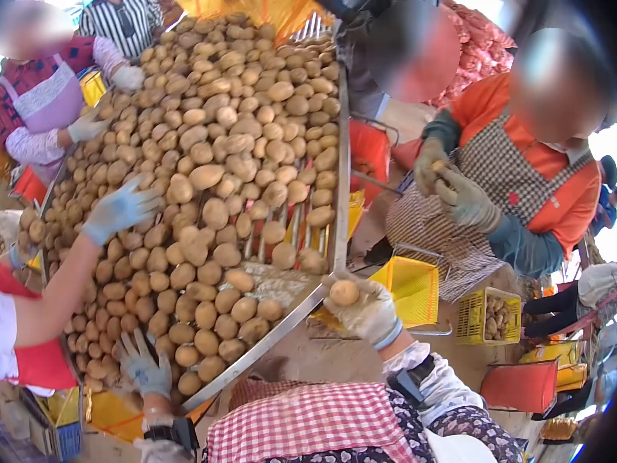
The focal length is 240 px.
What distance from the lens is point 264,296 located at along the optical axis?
0.50m

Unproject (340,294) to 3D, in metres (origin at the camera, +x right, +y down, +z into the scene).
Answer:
(0.054, 0.104, 0.384)

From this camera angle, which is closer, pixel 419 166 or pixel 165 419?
pixel 165 419

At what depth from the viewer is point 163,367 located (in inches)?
14.16

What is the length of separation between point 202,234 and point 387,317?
397 mm

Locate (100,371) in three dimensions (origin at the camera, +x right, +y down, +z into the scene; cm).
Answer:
(-50.9, 35.3, 33.5)

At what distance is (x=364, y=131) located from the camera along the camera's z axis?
94.5 centimetres

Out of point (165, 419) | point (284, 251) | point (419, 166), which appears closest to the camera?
point (165, 419)

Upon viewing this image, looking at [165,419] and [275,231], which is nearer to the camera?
[165,419]

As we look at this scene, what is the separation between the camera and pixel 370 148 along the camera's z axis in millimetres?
1024

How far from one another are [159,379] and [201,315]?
17.2cm

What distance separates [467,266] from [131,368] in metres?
0.92

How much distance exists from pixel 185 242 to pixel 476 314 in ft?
5.11

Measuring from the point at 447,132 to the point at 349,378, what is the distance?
120.8 cm

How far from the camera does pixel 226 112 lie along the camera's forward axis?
516 millimetres

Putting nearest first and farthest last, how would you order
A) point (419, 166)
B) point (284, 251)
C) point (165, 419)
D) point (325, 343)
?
point (165, 419) < point (419, 166) < point (284, 251) < point (325, 343)

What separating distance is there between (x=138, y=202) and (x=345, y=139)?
0.54m

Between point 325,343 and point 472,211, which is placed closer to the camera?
point 472,211

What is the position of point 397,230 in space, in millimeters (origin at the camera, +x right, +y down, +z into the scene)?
(334, -4, 847)

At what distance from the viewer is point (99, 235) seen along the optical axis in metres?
0.34

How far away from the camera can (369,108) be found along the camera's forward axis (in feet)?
2.91

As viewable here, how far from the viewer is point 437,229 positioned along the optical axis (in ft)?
2.09

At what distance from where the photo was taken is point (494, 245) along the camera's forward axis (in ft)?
1.22
